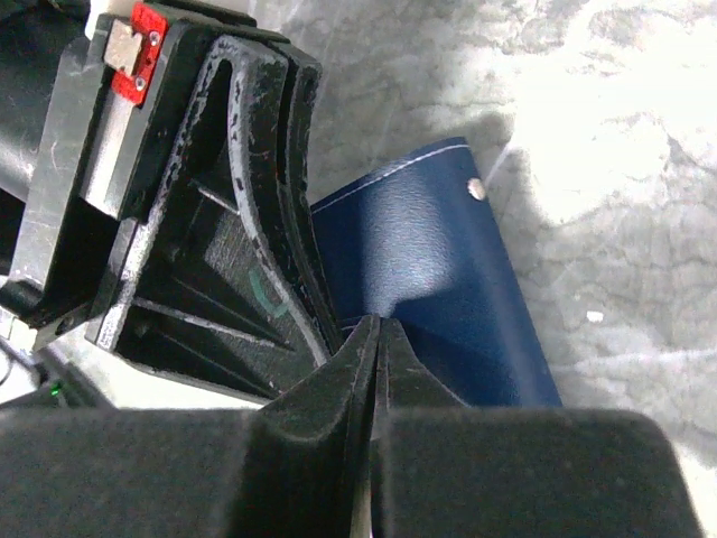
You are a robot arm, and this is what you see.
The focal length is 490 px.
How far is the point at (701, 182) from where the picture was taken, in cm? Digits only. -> 10.5
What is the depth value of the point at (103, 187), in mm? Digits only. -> 120
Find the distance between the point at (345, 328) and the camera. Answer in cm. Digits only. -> 16.5
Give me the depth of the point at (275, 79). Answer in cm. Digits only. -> 12.6
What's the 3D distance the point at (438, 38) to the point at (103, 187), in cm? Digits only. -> 10.1
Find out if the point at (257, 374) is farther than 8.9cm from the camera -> Yes.
